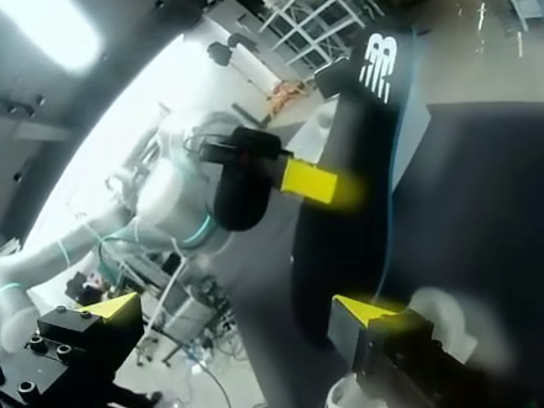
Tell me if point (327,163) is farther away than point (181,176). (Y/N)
N.
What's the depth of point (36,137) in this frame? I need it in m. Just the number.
2.569
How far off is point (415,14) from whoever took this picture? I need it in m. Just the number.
3.048
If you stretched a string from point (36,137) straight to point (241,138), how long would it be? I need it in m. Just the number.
4.221
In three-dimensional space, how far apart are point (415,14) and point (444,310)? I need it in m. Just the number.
4.970
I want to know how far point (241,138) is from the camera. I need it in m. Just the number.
0.241
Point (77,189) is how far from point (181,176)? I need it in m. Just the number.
1.922
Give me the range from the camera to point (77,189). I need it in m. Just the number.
1.668
